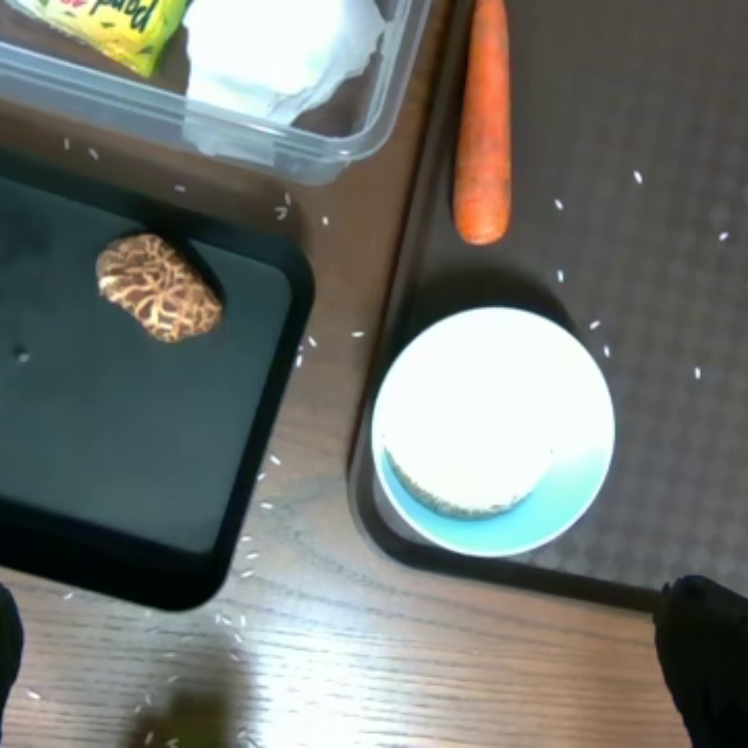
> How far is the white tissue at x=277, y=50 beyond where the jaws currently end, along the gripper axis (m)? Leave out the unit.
0.294
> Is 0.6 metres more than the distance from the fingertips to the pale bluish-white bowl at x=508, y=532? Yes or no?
Yes.
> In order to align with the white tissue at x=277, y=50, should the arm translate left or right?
left
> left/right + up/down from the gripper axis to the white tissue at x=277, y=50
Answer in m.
left by 0.030, up by 0.070
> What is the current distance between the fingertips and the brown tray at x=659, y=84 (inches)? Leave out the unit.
15.1
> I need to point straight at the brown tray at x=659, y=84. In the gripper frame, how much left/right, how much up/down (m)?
right by 0.178, up by 0.053
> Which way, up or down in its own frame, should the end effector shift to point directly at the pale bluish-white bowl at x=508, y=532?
down
